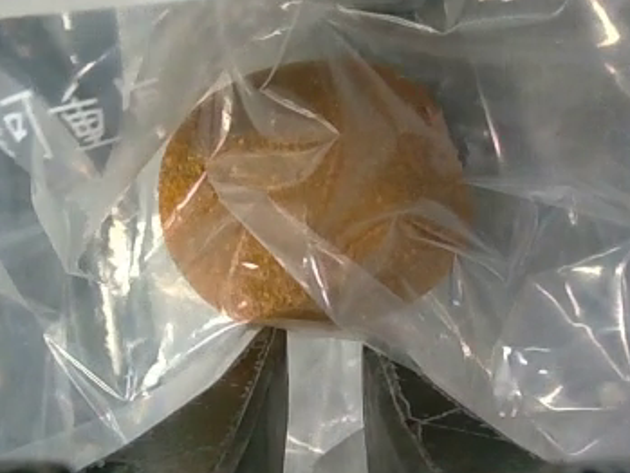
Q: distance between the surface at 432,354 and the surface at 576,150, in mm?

About 62 mm

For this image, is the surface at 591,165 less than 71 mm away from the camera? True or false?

False

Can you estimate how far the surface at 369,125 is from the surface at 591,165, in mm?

About 51 mm

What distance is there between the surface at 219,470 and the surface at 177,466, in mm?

About 5 mm

